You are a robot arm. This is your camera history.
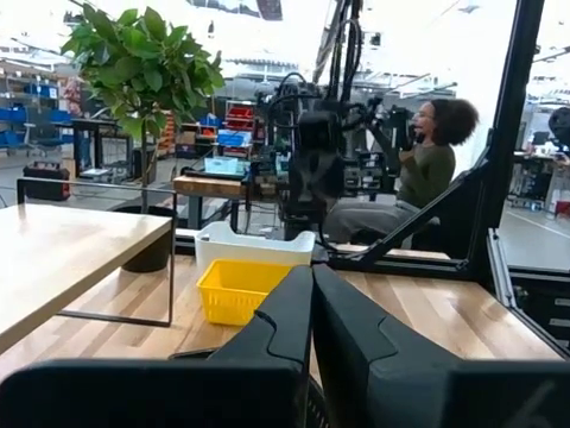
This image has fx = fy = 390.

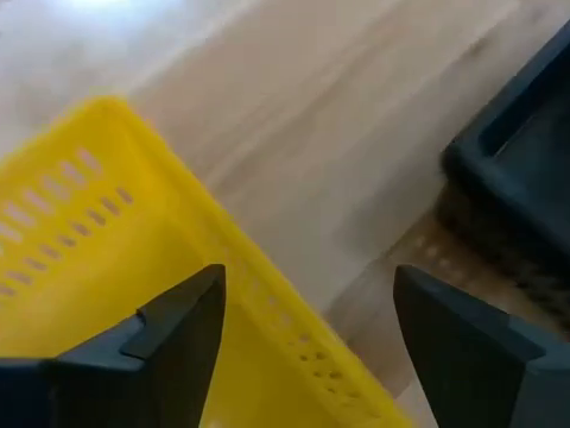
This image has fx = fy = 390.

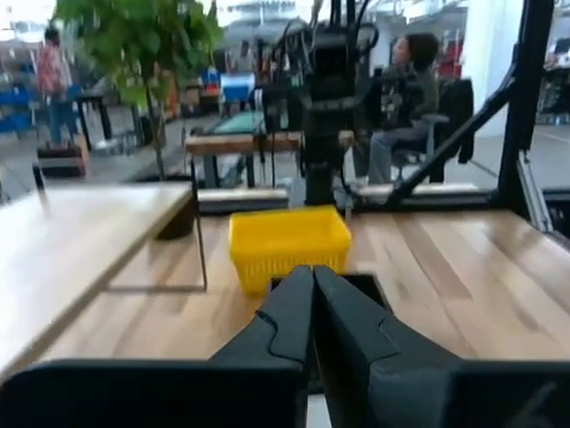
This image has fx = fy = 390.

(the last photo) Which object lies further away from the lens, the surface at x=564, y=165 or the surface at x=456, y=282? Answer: The surface at x=564, y=165, it's more distant.
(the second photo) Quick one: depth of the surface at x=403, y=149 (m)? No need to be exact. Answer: The surface at x=403, y=149 sits about 0.2 m away.
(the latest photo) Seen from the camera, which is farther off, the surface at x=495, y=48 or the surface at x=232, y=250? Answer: I'd go with the surface at x=495, y=48.
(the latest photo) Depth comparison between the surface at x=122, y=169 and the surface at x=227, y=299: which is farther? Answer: Farther: the surface at x=122, y=169
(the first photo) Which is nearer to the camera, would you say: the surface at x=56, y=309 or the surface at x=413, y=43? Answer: The closer one is the surface at x=56, y=309.
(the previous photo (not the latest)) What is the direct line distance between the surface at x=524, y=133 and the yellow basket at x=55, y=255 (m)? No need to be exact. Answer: It's about 0.2 m.
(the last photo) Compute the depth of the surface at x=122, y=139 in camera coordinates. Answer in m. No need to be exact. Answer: Looks like 5.7 m.
